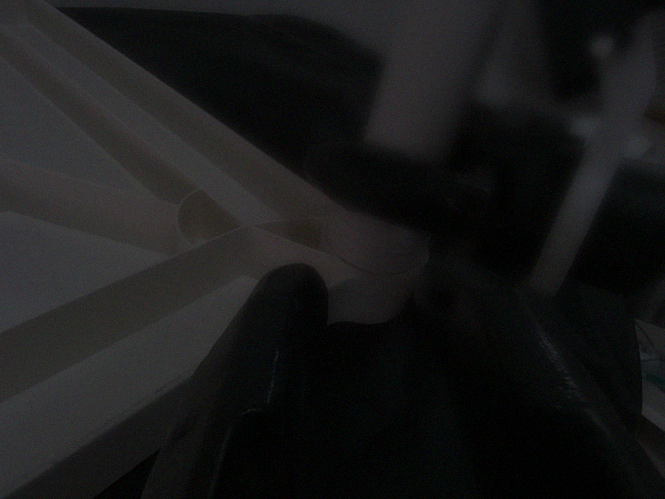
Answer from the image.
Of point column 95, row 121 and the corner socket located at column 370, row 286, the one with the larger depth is point column 95, row 121.
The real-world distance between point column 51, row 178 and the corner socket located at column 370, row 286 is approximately 15.4 centimetres.
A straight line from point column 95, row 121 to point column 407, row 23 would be 20.7 centimetres long.
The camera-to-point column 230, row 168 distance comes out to 24.2 centimetres.
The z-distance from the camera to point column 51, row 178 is 19.1 centimetres.
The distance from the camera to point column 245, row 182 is 23.7 centimetres.
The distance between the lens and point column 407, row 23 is 14.4 centimetres.
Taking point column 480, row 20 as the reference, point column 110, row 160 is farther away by 11.1 centimetres.
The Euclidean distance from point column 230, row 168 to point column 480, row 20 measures 15.4 centimetres.
